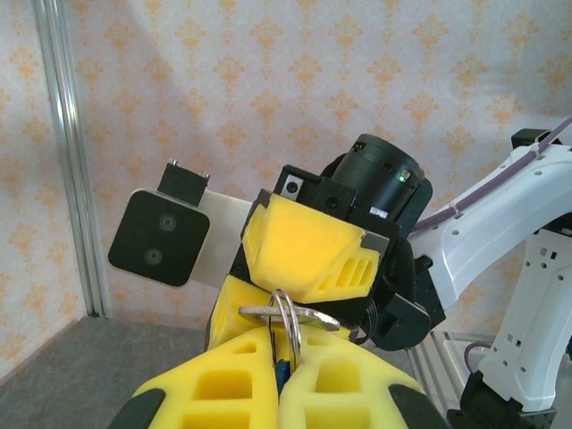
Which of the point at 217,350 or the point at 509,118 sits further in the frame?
the point at 509,118

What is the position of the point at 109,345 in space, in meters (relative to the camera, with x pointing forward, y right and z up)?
(0.697, -0.344, -0.260)

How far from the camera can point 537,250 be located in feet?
1.23

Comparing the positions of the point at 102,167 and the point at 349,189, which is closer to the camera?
the point at 349,189

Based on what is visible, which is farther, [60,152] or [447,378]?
[60,152]

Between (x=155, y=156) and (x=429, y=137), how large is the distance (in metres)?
0.54

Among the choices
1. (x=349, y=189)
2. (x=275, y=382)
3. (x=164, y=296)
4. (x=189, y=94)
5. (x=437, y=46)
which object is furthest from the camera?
(x=164, y=296)

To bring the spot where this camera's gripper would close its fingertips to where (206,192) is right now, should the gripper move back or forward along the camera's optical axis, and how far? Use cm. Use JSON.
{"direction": "forward", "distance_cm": 9.4}

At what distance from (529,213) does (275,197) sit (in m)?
0.28

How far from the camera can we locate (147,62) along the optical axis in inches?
26.65

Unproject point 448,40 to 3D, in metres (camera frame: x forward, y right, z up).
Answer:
(0.600, 0.287, 0.301)

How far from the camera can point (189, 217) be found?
18.0 cm

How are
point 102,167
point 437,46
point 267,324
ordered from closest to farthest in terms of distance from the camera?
point 267,324
point 437,46
point 102,167

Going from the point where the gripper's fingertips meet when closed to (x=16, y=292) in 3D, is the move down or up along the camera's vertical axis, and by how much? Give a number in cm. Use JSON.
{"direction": "down", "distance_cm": 10.8}

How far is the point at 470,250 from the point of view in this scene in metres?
0.29

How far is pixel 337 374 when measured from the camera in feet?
0.23

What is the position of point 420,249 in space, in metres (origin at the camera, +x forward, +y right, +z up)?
(0.285, 0.113, -0.028)

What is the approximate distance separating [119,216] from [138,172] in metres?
0.12

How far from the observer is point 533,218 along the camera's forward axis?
297mm

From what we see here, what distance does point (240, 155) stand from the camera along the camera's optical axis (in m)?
0.71

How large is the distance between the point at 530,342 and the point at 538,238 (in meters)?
0.12

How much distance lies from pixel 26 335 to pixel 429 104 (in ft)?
2.86

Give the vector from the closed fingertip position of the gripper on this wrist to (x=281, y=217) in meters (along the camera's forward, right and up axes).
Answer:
(0.014, -0.001, 0.034)

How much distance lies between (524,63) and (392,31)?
22.9 centimetres

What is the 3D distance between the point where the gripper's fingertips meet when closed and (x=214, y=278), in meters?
0.11

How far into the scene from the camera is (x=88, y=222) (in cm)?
77.5

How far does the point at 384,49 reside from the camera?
0.62 metres
